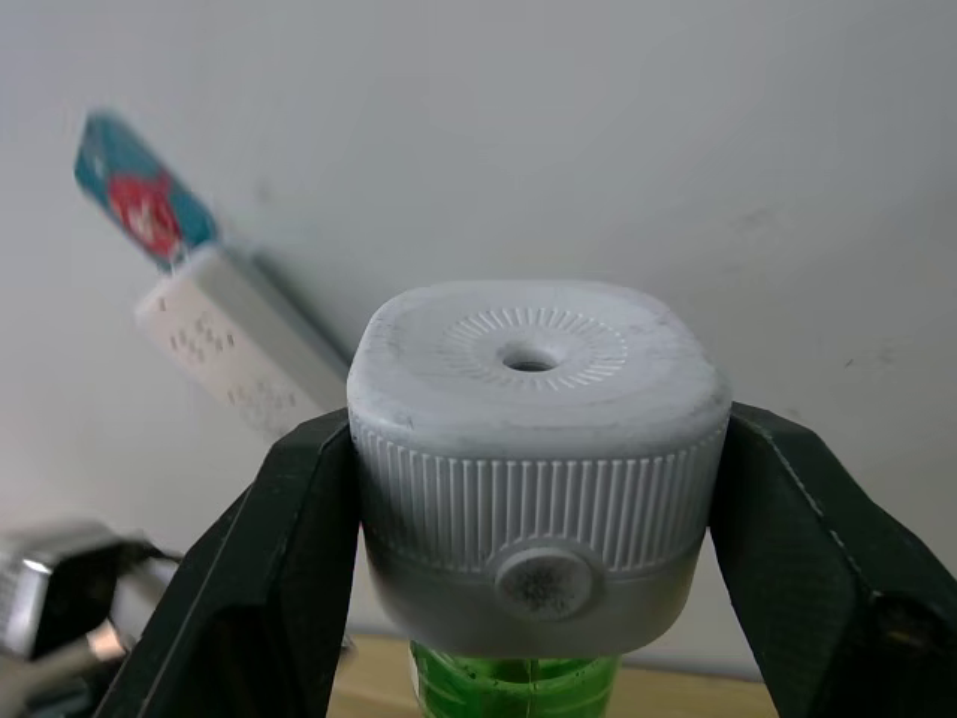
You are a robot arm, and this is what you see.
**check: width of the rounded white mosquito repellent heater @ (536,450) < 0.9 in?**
No

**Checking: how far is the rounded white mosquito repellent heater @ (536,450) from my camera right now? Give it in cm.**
6.9 cm

